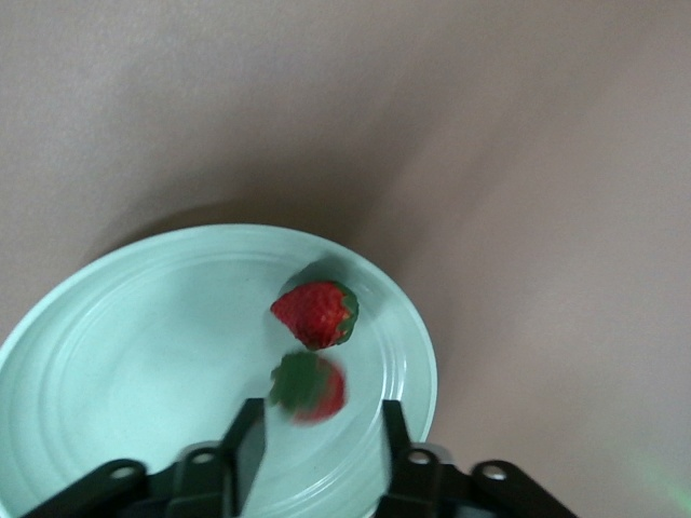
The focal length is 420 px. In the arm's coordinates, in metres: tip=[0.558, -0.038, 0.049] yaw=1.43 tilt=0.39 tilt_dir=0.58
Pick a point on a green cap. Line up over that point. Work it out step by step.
Green cap: at (348, 309)
Where the gripper would land: (313, 393)
Gap right in the picture ≈ 0.019 m
Gap up in the picture ≈ 0.033 m
Picture right, in the arm's axes = (cos(yaw), sin(yaw)) = (cos(1.43), sin(1.43)) = (0.140, 0.990)
Picture up, in the arm's axes = (-sin(yaw), cos(yaw)) = (-0.990, 0.140)
Move = gap right × picture right + gap up × picture up = 0.019 × (0.140, 0.990) + 0.033 × (-0.990, 0.140) = (-0.030, 0.023) m
Goal = tip + move = (0.558, -0.038) + (-0.030, 0.023) = (0.528, -0.015) m
Distance to move = √((-0.030)² + 0.023²) = 0.038 m
Lined up already (within 0.02 m)? 0.038 ≥ 0.02, so no
